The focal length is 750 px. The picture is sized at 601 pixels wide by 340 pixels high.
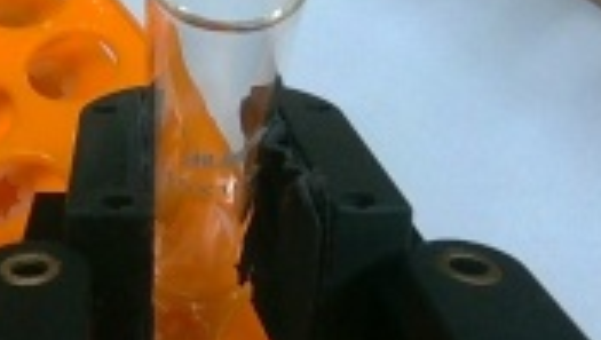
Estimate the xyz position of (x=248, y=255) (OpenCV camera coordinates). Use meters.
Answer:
(-0.007, 0.011, 0.095)

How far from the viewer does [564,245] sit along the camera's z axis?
0.194 meters

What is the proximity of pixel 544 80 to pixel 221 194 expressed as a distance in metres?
0.157

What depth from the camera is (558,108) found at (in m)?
0.217

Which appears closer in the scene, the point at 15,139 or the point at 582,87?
the point at 15,139

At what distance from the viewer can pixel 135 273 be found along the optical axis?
7.5cm

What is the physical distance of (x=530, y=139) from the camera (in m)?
0.210

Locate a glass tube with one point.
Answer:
(221, 60)

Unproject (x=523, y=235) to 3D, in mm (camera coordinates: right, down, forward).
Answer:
(51, 15, 194)

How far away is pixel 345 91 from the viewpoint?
21.0cm

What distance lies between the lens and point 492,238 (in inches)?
7.54

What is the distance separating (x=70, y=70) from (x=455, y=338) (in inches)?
4.05

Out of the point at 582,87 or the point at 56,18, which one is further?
the point at 582,87

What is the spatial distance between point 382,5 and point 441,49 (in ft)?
0.073

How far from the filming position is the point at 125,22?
149mm

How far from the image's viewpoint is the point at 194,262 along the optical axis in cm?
9.6
